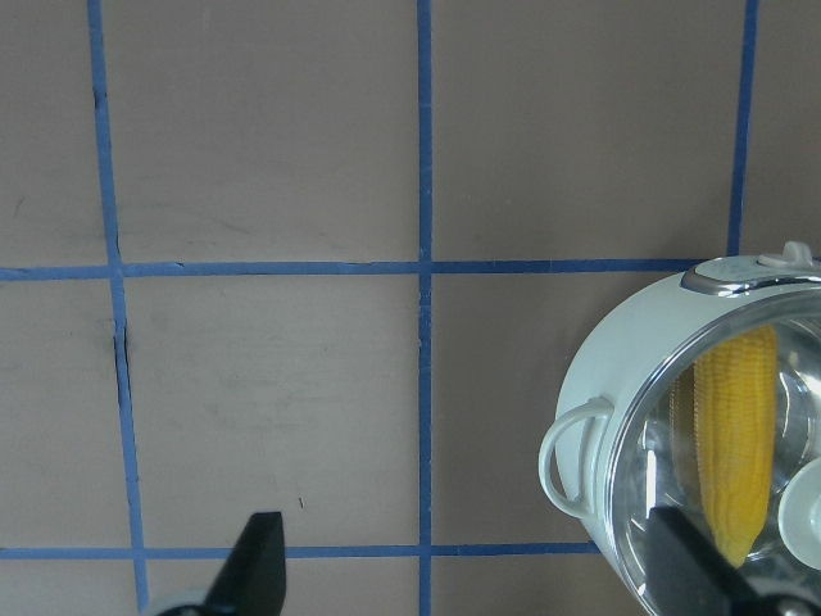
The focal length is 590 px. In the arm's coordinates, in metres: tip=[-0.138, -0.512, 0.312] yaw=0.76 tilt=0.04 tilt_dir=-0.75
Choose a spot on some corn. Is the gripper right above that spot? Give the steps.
Corn: at (738, 438)
Spot straight below the gripper: (428, 326)
Offset right in the image ≈ 0.199 m
Offset up in the image ≈ -0.061 m
Image right, in the arm's axes = (cos(yaw), sin(yaw)) = (cos(0.76), sin(0.76)) = (0.725, 0.689)
Image up, in the arm's axes = (-sin(yaw), cos(yaw)) = (-0.689, 0.725)
Move = offset right × image right + offset up × image up = 0.199 × (0.725, 0.689) + (-0.061) × (-0.689, 0.725) = (0.186, 0.093) m
Goal = tip + move = (-0.138, -0.512) + (0.186, 0.093) = (0.048, -0.419) m
Length of the move = √(0.186² + 0.093²) = 0.208 m
Lined up (within 0.02 m)? 0.208 ≥ 0.02, so no
